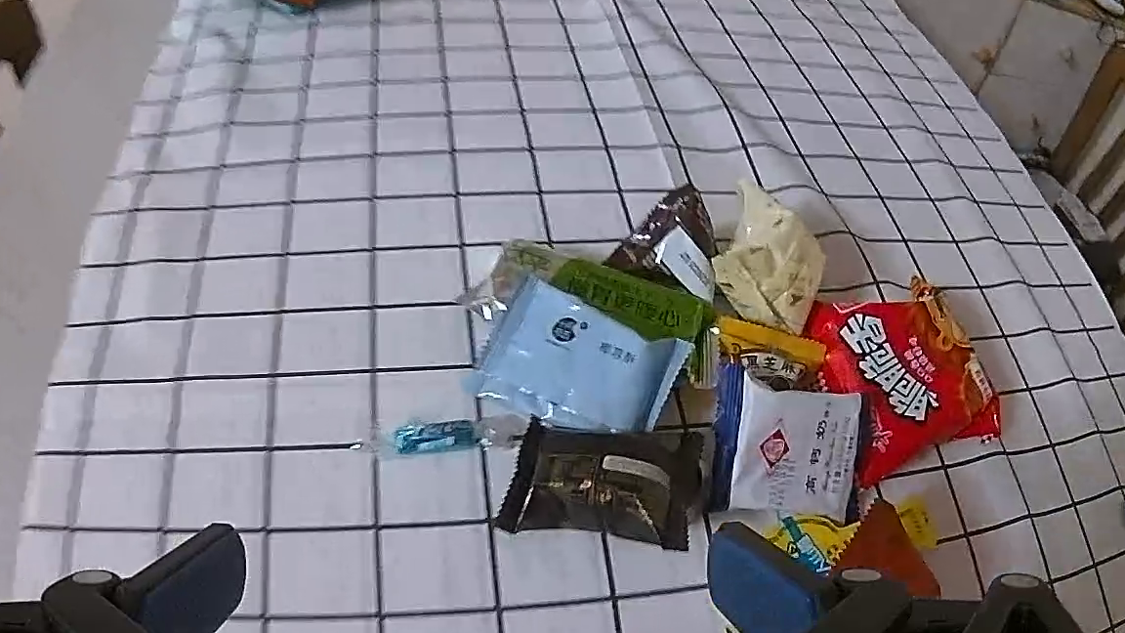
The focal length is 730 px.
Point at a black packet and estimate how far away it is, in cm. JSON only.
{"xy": [607, 483], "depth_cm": 27.2}
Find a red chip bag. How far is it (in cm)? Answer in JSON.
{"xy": [905, 355], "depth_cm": 31.5}
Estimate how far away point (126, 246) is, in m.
0.37
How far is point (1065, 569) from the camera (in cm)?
28.0
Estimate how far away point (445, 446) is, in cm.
31.5
